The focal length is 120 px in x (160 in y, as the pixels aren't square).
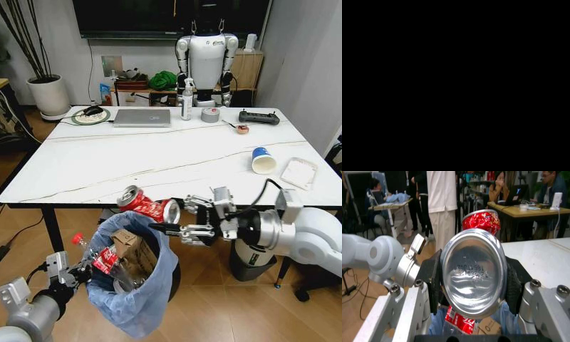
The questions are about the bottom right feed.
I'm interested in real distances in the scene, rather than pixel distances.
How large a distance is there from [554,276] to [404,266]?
0.574 meters

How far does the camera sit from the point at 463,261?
11.1 cm

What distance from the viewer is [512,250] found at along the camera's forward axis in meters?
0.661

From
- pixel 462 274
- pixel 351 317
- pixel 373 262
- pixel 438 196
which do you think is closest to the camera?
pixel 462 274

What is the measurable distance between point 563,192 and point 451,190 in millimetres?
1842

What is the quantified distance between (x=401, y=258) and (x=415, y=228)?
368.0 cm

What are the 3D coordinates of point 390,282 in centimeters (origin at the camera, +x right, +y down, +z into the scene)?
(-18.7, 5.4, 33.3)

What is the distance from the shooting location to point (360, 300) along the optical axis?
1.543 m

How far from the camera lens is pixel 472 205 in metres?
3.151

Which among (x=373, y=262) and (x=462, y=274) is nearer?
(x=462, y=274)

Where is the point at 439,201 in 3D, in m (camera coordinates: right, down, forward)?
(-0.149, -0.400, 1.100)

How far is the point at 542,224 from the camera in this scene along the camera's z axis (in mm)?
2195

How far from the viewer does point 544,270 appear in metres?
0.505

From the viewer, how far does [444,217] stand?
114.5 cm

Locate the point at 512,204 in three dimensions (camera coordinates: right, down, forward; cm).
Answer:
(95.3, -65.5, 190.3)

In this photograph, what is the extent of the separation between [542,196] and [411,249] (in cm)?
261.1

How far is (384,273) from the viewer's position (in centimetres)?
30.6

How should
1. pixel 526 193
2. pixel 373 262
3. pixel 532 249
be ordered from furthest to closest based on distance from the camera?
pixel 526 193 → pixel 532 249 → pixel 373 262

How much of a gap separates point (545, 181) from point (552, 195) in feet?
0.734

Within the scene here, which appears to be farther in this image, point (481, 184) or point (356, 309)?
point (481, 184)

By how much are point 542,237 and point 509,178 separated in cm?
181.8

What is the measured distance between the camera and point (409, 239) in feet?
10.514
